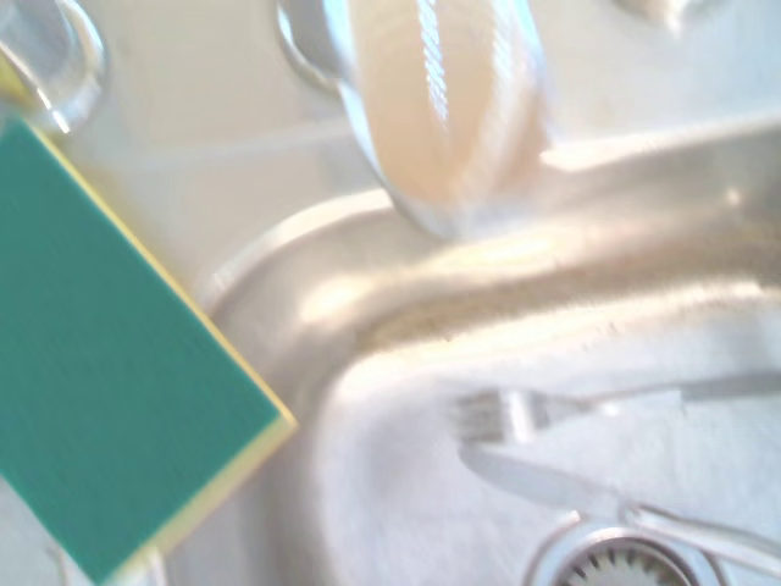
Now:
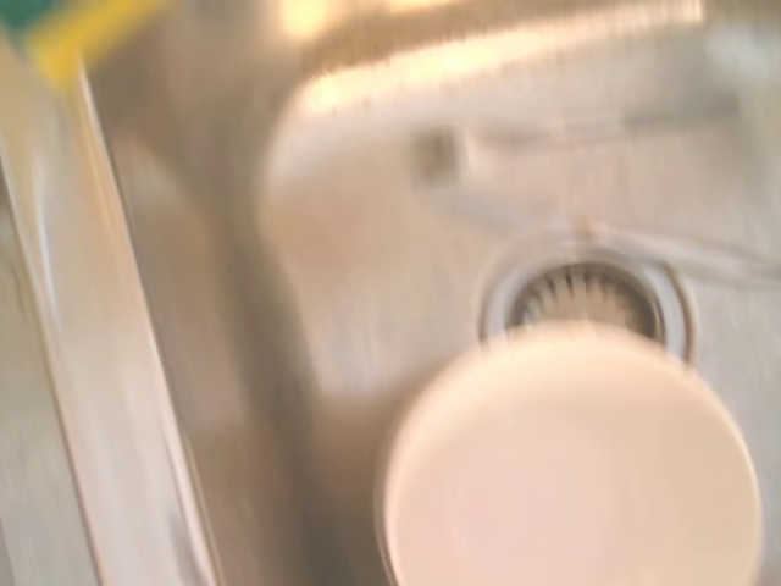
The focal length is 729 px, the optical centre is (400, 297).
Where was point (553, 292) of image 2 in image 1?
[597, 571]
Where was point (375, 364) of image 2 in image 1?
out of view
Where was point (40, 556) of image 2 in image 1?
out of view
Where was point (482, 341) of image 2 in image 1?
out of view
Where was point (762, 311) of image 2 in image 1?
out of view
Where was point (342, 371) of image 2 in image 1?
out of view
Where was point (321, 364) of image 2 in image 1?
out of view
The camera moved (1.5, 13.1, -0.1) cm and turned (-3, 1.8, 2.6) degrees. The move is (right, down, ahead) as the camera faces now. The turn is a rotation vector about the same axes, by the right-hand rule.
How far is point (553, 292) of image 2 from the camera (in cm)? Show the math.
In image 1: (597, 571)
Lens distortion: small
Corrected for the turn = (597, 571) rotated by (3, -1.8, -2.6) degrees = (580, 518)
Disparity in y = 518 - 292 = 226 px
Pixels from centre = 518 - 297 = 221 px
Depth = (focal length * move down - pixels from centre * move ahead) / disparity = (729 * 13.1 - 221 * (-0.1)) / 226 = (9549.9 - (-22.1)) / 226 = 9572 / 226 = 42.4 cm
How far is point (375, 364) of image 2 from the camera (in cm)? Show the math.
In image 1: out of view, so can't triangulate
Depth by eye ≈ 41.7 cm
